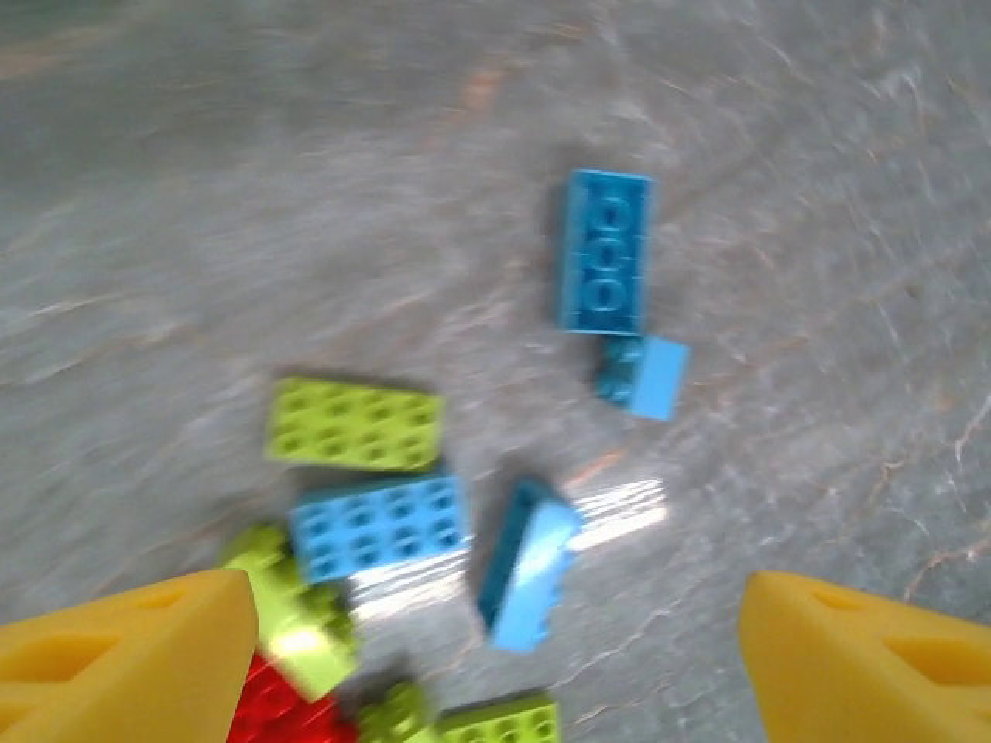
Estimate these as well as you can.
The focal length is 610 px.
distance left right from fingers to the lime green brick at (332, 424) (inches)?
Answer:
left: 2.5 in
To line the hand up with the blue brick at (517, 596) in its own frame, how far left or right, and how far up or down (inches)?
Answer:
right: 0.4 in and down: 4.5 in
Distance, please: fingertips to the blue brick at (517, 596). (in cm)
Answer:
15.9 cm
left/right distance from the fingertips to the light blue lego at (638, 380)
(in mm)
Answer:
right: 57 mm
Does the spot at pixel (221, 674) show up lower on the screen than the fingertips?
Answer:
yes
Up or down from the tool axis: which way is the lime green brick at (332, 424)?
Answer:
down
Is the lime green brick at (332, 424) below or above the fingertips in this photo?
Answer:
above
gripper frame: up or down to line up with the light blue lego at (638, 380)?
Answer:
down
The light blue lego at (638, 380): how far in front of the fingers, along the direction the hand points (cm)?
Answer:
14.9 cm
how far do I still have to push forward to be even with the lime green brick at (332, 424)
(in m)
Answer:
0.136 m
